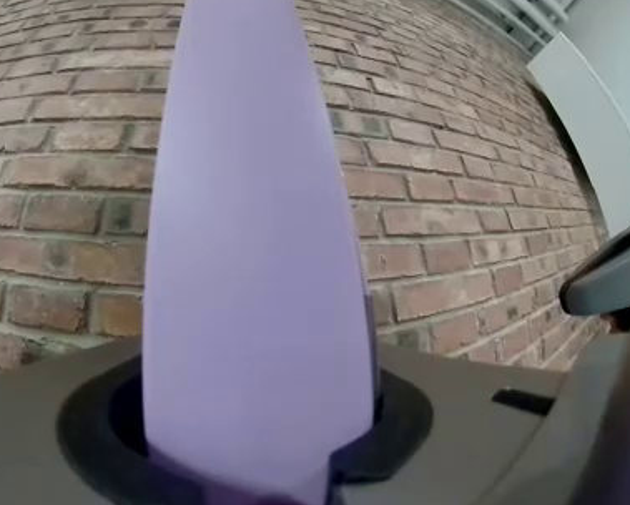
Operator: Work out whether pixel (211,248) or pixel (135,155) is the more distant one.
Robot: Pixel (135,155)
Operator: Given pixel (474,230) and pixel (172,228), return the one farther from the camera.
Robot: Pixel (474,230)
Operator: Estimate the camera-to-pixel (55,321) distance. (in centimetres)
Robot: Around 18.5 cm
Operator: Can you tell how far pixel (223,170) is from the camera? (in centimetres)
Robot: Around 7.4 cm
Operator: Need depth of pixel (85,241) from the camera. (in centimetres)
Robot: Around 21.2 cm
